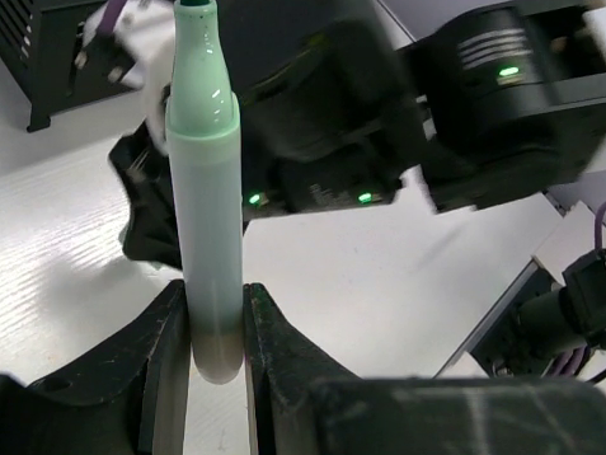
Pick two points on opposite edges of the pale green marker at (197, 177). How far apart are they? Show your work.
True size ≈ 1.4 cm
Opposite edges: (172, 178), (241, 177)
Size in pixels = √((241 − 172)² + (178 − 177)²) = 69 px
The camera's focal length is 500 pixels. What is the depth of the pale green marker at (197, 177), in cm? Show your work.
Distance = focal length × true size ÷ size in pixels = 500 × 1.4 ÷ 69 = 10.1 cm
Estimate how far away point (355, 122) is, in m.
0.203
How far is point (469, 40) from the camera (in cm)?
21.4
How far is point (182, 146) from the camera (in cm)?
9.1
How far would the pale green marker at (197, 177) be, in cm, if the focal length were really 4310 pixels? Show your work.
Distance = focal length × true size ÷ size in pixels = 4310 × 1.4 ÷ 69 = 87.4 cm
